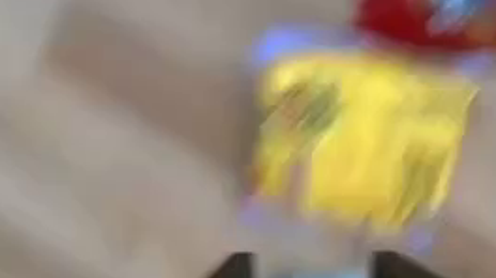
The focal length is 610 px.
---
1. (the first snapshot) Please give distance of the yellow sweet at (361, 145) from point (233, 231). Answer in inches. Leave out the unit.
2.9
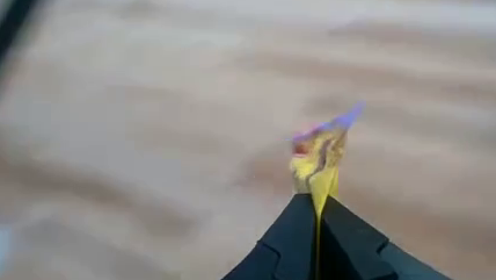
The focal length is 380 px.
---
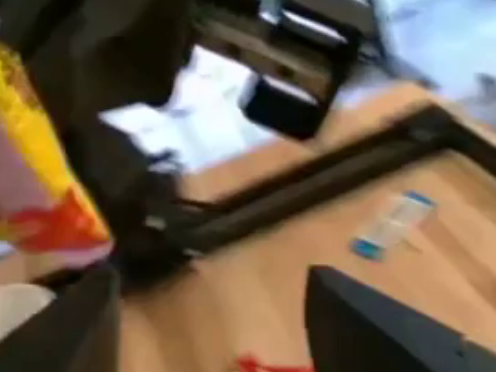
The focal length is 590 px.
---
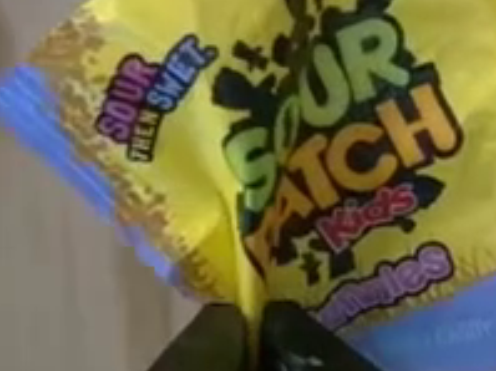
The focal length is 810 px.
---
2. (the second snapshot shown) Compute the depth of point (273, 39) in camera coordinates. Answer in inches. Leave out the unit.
17.7
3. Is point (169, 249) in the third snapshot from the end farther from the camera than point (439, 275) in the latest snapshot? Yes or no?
Yes
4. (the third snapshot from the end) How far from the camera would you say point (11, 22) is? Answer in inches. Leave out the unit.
28.4
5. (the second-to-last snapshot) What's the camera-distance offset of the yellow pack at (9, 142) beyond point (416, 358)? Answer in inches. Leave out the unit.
2.1
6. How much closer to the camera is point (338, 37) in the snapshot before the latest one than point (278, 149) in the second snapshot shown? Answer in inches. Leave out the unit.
7.5
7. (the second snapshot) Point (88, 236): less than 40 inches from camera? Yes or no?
Yes
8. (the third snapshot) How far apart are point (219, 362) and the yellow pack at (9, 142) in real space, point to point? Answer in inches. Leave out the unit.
17.7
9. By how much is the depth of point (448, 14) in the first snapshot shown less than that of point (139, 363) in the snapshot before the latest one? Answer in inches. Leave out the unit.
14.7
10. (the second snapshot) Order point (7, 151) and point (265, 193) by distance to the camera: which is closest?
point (265, 193)
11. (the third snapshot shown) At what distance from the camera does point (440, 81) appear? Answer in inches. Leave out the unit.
97.8
